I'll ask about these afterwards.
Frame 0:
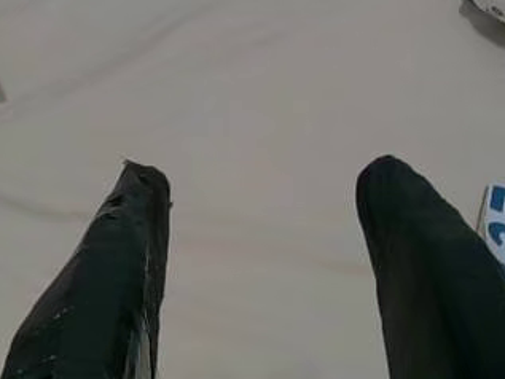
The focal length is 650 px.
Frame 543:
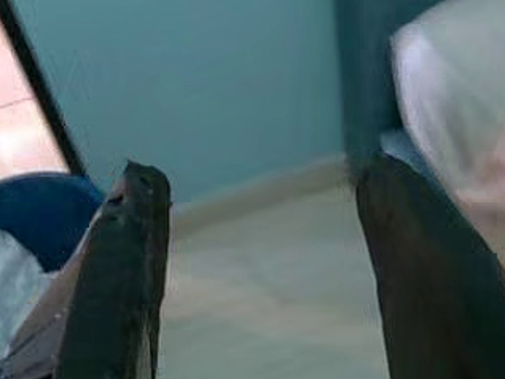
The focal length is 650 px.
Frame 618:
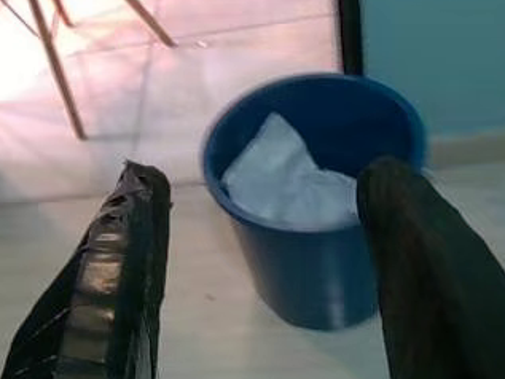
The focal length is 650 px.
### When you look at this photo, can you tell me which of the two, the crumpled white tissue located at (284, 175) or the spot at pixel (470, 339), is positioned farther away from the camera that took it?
the crumpled white tissue located at (284, 175)

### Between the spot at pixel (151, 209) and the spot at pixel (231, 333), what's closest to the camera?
the spot at pixel (151, 209)

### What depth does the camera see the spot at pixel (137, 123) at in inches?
54.8 inches

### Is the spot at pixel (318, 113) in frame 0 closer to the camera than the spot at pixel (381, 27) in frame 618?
yes

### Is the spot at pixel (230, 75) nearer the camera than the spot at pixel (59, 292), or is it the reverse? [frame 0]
the spot at pixel (59, 292)

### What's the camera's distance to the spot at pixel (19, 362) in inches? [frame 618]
2.7 inches

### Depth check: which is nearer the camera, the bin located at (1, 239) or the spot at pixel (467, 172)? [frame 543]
the spot at pixel (467, 172)

